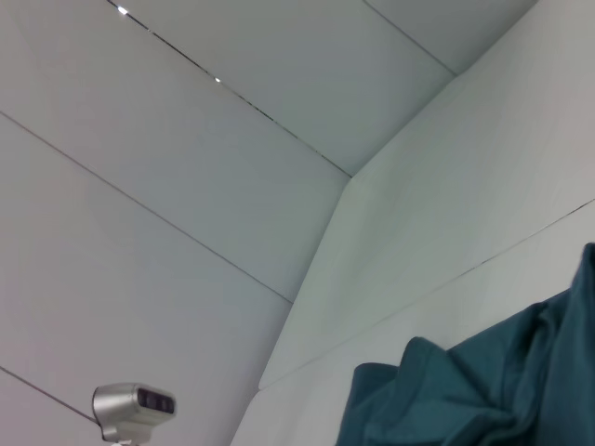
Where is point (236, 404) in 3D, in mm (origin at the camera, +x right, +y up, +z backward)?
(-122, -331, -1044)

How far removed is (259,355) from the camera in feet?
3.622

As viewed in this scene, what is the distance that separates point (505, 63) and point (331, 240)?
49.9 cm

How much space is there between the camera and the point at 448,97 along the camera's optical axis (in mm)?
1085

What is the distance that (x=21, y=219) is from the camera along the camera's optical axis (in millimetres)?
1005

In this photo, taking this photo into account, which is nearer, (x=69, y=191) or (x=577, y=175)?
(x=577, y=175)

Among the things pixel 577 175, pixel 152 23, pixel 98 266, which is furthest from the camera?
pixel 152 23

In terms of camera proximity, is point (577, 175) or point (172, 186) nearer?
point (577, 175)

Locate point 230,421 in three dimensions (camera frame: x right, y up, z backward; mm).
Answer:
(-132, -356, -1027)

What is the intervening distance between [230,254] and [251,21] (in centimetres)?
47.7

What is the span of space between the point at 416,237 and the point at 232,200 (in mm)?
539

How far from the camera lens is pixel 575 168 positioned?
529 millimetres

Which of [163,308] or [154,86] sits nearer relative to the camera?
[163,308]

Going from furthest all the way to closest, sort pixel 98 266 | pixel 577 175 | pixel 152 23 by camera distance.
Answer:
pixel 152 23 → pixel 98 266 → pixel 577 175

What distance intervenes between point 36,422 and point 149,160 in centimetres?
53.3

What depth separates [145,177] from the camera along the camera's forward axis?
114.7cm

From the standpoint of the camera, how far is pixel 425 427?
46.5 centimetres

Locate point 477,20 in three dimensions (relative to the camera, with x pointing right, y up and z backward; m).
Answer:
(0.311, 0.365, -1.012)

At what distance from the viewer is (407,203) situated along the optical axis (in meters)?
0.913

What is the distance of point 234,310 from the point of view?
1.118 m

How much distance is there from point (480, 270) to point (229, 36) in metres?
0.835

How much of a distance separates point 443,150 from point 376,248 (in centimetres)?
19.1

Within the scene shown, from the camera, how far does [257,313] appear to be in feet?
3.739
